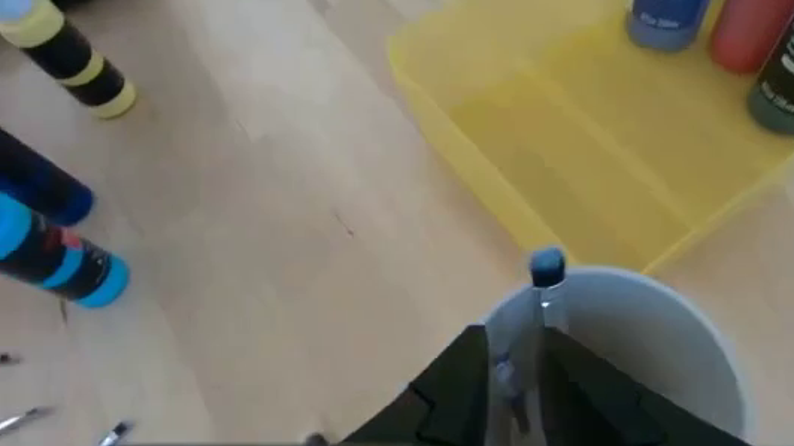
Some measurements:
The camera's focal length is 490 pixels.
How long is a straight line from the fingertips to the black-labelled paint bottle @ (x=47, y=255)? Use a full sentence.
The black-labelled paint bottle @ (x=47, y=255) lies roughly 26.2 cm from the fingertips.

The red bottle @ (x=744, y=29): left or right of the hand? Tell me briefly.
Measured against the claw, the red bottle @ (x=744, y=29) lies right.

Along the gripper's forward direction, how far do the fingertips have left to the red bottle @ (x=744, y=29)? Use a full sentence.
Only counting the approach direction, the red bottle @ (x=744, y=29) is forward of the fingertip plane by 22.3 cm.

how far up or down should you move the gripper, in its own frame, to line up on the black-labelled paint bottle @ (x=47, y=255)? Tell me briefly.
It's 2.5 cm down.

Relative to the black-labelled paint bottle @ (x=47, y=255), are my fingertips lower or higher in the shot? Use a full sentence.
In the shot, the fingertips appear lower than the black-labelled paint bottle @ (x=47, y=255).

